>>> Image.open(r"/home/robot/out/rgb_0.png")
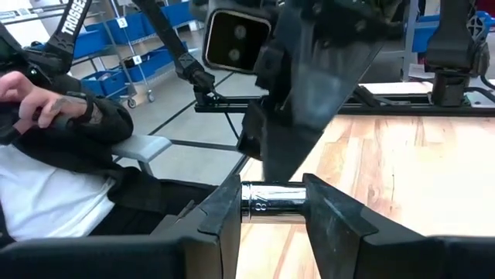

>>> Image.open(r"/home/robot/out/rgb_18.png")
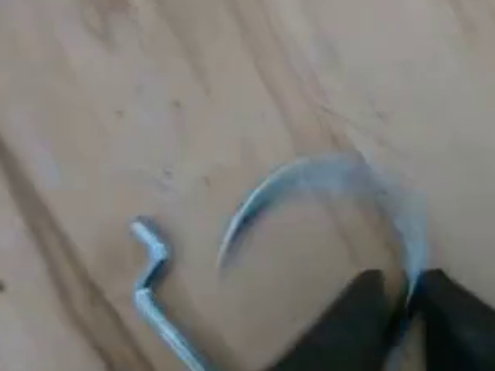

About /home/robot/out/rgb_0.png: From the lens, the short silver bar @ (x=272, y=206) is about 9.2 cm away.
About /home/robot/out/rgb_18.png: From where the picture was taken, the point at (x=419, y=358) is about 8.8 cm away.
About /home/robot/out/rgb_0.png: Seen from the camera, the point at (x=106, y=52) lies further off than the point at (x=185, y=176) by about 132.3 cm.
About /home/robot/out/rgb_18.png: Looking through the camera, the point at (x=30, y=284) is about 9.5 cm away.
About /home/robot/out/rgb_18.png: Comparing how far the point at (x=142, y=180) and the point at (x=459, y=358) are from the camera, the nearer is the point at (x=459, y=358).
